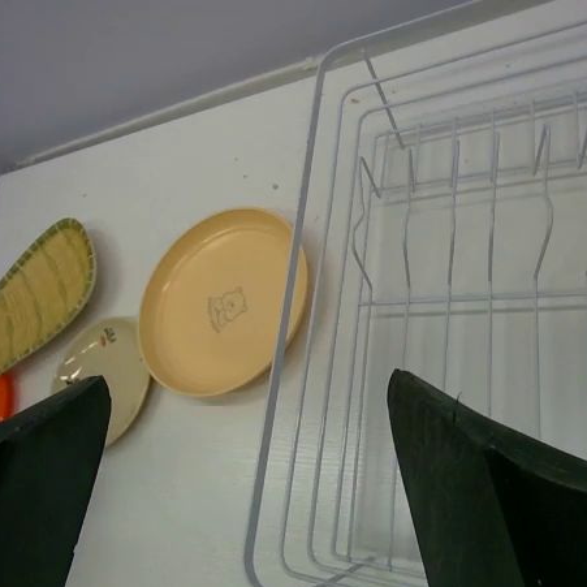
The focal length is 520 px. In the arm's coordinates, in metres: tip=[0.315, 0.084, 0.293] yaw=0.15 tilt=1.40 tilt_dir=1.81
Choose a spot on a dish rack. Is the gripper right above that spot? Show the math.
Dish rack: at (462, 220)
Where the gripper would land: (458, 505)
Error right in the picture ≈ 0.047 m
Error up in the picture ≈ 0.219 m
Picture right, in the arm's axes = (cos(yaw), sin(yaw)) = (cos(0.15), sin(0.15)) = (0.989, 0.149)
Picture up, in the arm's axes = (-sin(yaw), cos(yaw)) = (-0.149, 0.989)
Move = error right · picture right + error up · picture up = 0.047 · (0.989, 0.149) + 0.219 · (-0.149, 0.989) = (0.014, 0.224) m
Goal = tip + move = (0.315, 0.084) + (0.014, 0.224) = (0.329, 0.308) m
Length of the move = √(0.014² + 0.224²) = 0.224 m
Lined up (within 0.02 m)? 0.224 ≥ 0.02, so no
